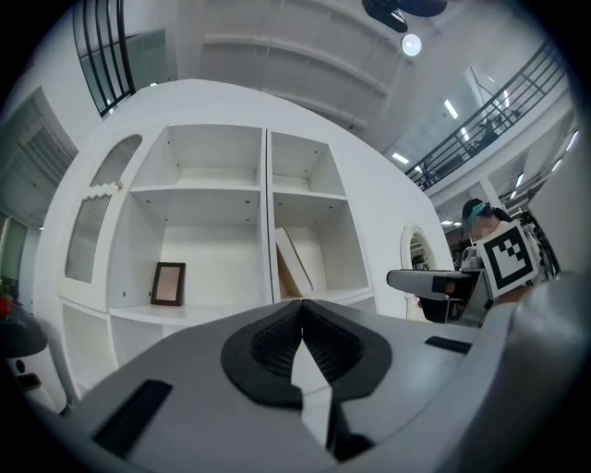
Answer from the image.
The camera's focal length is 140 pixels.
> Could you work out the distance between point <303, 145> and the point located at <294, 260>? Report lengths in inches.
Around 19.5 in, point to point.
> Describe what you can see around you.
I'm facing a large shelving unit with mostly empty compartments, one holding a small frame and another holding a leaning panel-like object. On the right, a person is near a device with a square black-and-white marker, and there are railings and ceiling lights overhead. My gripper is in the foreground.
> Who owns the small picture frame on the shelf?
I can't tell from the photo who owns the frame.
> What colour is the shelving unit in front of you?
White.
